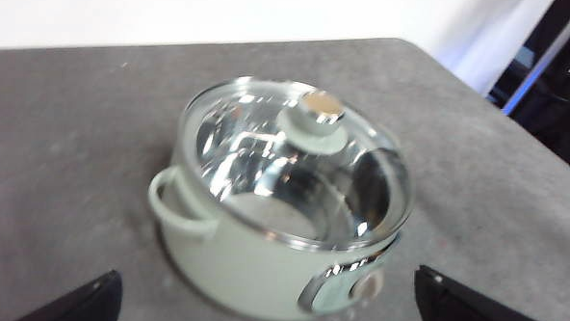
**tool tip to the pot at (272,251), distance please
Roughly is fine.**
22 cm.

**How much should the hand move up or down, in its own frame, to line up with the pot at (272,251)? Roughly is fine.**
Down by 10 cm.

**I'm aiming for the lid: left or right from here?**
Right.

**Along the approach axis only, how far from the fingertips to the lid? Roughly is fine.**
39 cm.

